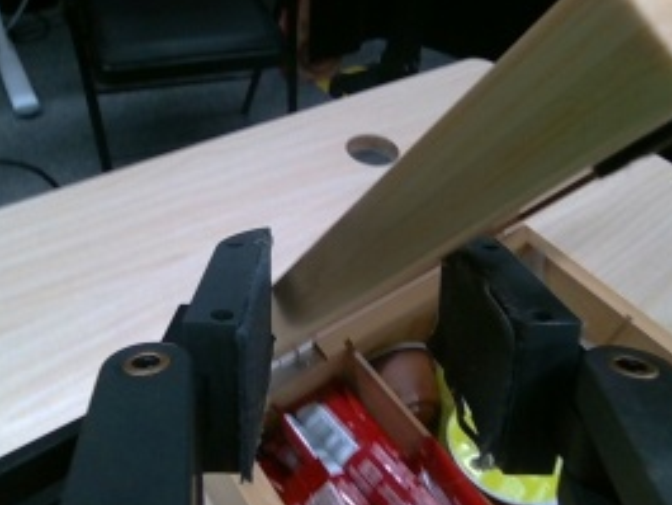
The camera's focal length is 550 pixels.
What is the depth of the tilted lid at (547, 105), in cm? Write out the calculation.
Physical span ≈ 1.4 cm
Endpoints: (514, 45), (585, 174)
Span in pixels = √((585 - 514)² + (174 - 45)²) = 147 px
Depth = focal length · physical span / span in pixels = 550 · 1.4 / 147 = 5.2 cm
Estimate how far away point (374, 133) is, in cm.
52.9
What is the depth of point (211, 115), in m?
1.665
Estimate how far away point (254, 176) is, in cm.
46.7
